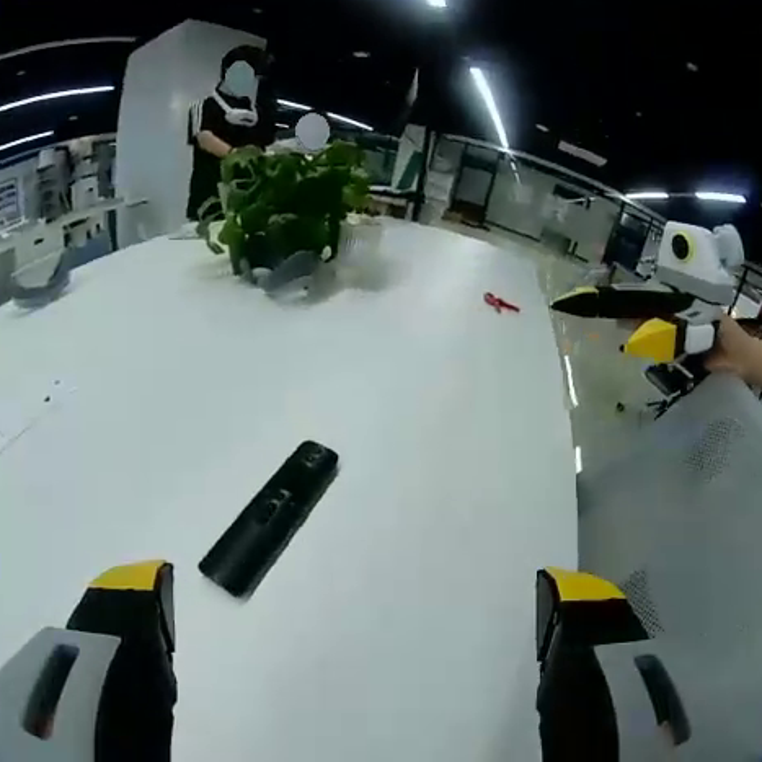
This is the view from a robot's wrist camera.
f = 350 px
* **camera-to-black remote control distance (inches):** 9.6
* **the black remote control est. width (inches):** 1.6
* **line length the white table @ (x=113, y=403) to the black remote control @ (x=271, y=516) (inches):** 9.6
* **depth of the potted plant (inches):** 22.0
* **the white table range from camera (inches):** 12.7
